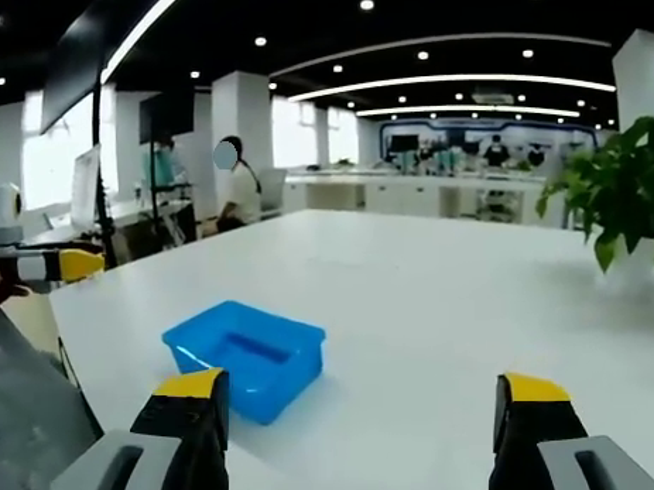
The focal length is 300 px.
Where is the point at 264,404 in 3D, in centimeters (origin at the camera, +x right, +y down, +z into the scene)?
(-5.9, 14.4, 24.0)

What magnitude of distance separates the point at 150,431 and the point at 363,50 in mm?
4194

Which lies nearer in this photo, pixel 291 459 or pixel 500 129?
pixel 291 459

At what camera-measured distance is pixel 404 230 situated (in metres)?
0.952

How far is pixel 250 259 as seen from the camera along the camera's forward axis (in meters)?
0.745

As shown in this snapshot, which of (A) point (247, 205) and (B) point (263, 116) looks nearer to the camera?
(A) point (247, 205)

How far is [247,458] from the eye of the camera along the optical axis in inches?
8.14

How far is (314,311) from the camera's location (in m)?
0.473

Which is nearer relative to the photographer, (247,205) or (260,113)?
(247,205)

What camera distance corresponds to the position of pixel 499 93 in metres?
4.039

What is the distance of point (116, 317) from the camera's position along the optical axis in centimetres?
44.3

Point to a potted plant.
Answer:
[637, 199]

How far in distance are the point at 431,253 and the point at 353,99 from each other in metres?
5.210

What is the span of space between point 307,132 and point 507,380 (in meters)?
5.640

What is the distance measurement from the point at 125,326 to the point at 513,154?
213.15 inches

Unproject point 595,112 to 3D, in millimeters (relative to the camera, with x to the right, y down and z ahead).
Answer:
(4451, -2219, 3091)

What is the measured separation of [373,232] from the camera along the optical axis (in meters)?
0.942

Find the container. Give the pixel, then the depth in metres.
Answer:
(246, 357), 0.352 metres

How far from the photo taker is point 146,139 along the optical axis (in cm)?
170.7
